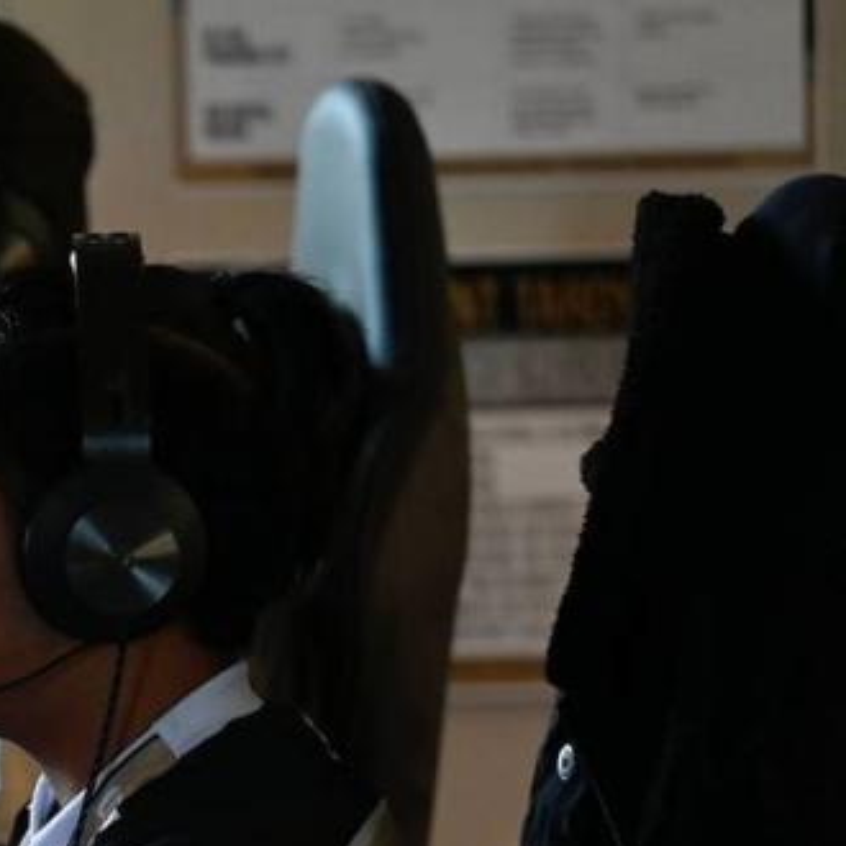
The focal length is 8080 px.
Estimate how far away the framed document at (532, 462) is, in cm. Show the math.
Endpoints: (529, 260), (535, 668)
Real span ≈ 27.0 cm
Apparent span = sqrt((535 - 529)^2 + (668 - 260)^2) = 408 px
Distance = focal length * real span / apparent span = 8080 * 27.0 / 408 = 534.7 cm
